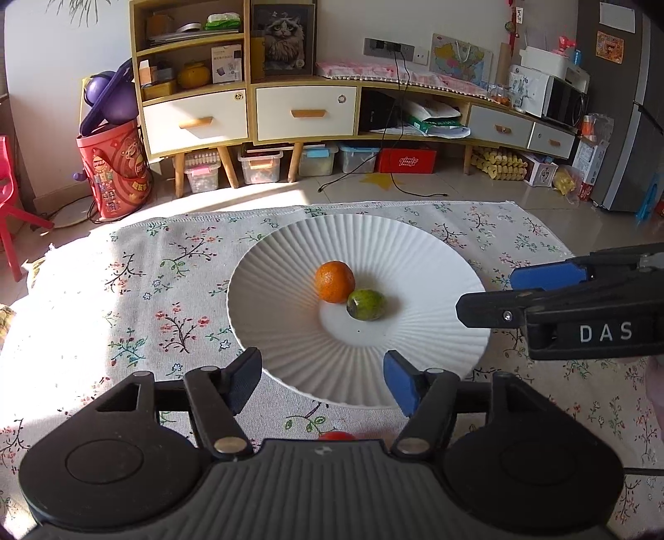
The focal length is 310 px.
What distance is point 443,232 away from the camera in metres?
0.395

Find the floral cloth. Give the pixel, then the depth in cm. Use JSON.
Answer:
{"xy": [124, 291], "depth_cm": 27.6}

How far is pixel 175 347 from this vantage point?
23.6 cm

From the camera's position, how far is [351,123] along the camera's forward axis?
3.463ft

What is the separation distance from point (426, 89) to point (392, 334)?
3.964ft

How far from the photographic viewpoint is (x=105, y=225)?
96.9 cm

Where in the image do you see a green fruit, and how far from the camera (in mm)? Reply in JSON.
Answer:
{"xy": [365, 304], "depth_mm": 248}

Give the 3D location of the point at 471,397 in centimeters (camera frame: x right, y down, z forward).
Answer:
(4.6, 3.6, 8.5)

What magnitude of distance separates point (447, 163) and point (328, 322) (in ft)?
4.880

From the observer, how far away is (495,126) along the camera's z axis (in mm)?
1177

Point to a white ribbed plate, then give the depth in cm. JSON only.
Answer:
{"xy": [290, 257], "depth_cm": 28.8}

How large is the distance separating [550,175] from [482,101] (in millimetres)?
767

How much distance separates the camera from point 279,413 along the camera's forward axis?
203 mm

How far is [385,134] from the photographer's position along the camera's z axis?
1.132 meters

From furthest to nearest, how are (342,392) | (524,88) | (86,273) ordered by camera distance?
(524,88) > (86,273) > (342,392)

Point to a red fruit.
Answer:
(337,436)

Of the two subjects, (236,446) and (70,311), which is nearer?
(236,446)

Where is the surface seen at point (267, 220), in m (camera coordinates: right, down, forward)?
(-0.068, -0.078, 0.372)

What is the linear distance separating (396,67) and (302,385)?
1.309m

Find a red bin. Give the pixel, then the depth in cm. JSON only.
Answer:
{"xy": [114, 170], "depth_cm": 89.2}

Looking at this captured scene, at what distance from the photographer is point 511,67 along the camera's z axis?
1.176 m

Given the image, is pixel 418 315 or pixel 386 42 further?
pixel 386 42

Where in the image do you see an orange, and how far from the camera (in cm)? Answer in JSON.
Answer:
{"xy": [334, 281], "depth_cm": 25.8}
